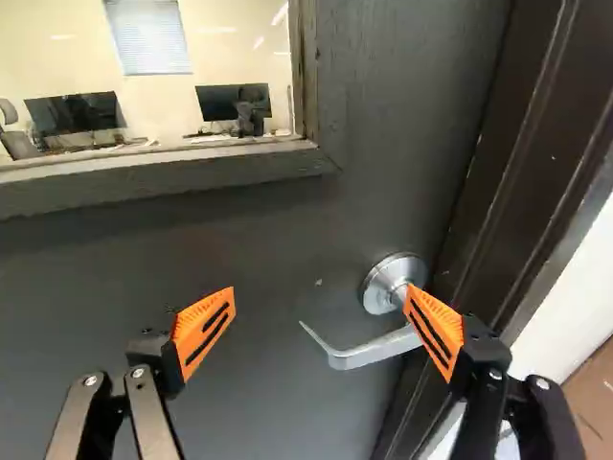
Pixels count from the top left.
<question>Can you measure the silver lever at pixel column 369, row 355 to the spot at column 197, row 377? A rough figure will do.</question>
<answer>18 centimetres</answer>
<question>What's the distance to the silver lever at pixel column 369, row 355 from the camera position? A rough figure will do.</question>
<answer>20 centimetres</answer>
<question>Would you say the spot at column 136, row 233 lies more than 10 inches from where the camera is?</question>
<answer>No</answer>
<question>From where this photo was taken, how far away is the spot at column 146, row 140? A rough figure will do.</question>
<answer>14 centimetres</answer>
